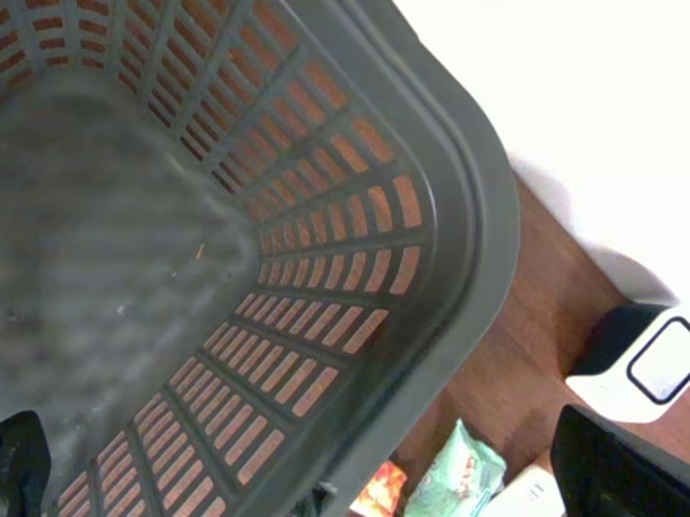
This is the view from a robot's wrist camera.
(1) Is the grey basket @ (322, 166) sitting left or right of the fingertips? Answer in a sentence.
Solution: To reach the grey basket @ (322, 166), the hand has to go right.
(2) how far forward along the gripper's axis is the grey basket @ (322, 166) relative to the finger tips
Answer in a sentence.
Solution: Moving straight along its axis, the tool tip reaches the level of the grey basket @ (322, 166) after 21.9 cm.
